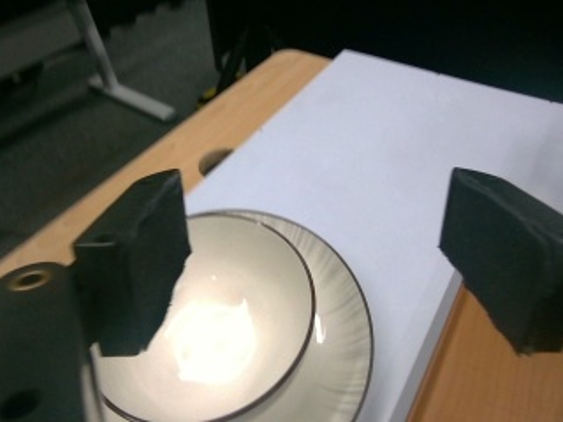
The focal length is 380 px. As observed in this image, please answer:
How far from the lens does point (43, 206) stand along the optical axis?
1.272 meters

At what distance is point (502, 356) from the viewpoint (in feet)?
0.775

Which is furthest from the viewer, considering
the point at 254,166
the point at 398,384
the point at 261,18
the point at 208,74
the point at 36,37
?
the point at 208,74

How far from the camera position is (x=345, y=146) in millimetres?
385

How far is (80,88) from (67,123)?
0.286 meters

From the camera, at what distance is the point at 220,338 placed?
251mm

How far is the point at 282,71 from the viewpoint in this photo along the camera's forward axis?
0.527 m

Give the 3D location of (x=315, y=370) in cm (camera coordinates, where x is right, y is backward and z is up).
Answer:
(2.1, -23.1, -9.7)

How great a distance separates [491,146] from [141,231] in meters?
0.389

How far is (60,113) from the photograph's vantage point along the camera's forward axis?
1643 millimetres

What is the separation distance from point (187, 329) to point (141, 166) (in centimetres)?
21.6

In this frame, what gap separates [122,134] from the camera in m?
1.526

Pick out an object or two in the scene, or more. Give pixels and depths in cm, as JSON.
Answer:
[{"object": "bowl", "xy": [206, 340], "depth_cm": 25.1}]

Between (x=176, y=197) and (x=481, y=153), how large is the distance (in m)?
0.356

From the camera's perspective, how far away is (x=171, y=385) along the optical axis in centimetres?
23.0

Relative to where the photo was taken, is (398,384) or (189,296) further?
(189,296)

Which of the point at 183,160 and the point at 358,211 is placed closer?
the point at 358,211

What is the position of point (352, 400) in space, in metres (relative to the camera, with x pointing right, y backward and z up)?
(0.038, -0.202, -0.101)
